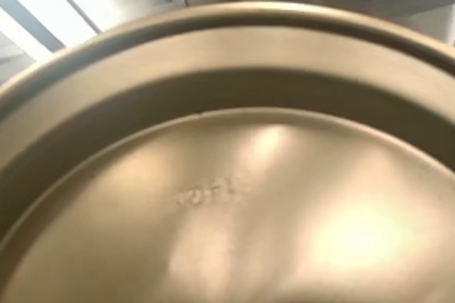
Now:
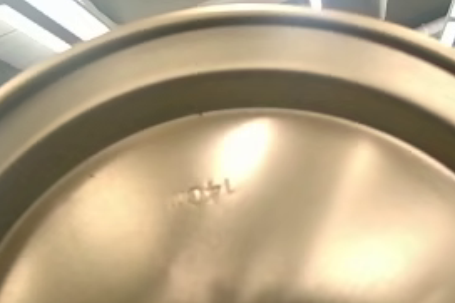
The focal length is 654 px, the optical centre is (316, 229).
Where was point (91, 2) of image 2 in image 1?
hidden
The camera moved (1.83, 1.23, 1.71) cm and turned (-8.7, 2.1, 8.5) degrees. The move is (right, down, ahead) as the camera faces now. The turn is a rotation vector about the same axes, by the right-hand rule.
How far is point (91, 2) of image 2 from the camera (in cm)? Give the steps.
Match in image 1: hidden, so can't triangulate
Estimated depth ~ 325.1 cm
